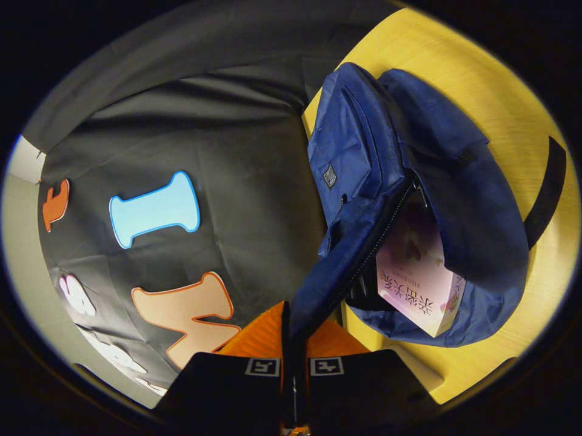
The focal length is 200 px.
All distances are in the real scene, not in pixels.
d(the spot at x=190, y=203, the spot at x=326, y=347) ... 0.50 meters
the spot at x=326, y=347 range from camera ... 0.08 meters
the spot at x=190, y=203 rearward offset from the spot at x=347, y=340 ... 0.39 meters
